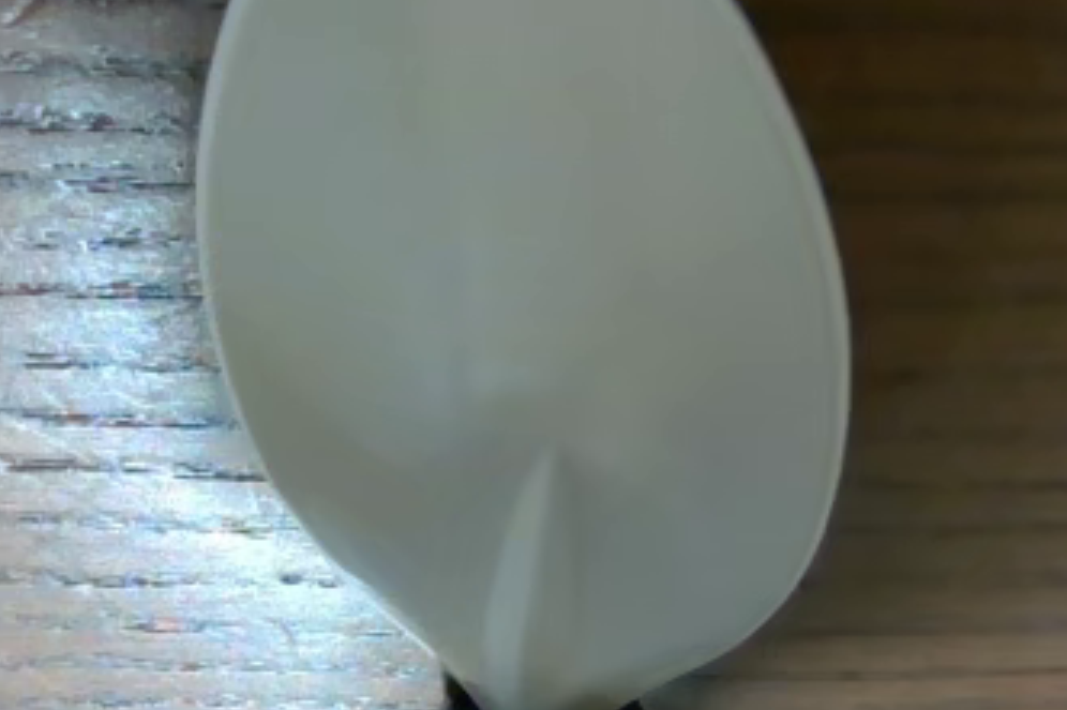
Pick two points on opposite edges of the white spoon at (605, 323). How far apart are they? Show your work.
True size ≈ 4.3 cm
Endpoints: (273, 484), (823, 219)
Size in pixels = √((823 - 273)² + (484 - 219)²) = 611 px
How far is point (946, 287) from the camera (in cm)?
7.1
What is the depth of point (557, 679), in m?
0.082
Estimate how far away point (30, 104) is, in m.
0.064
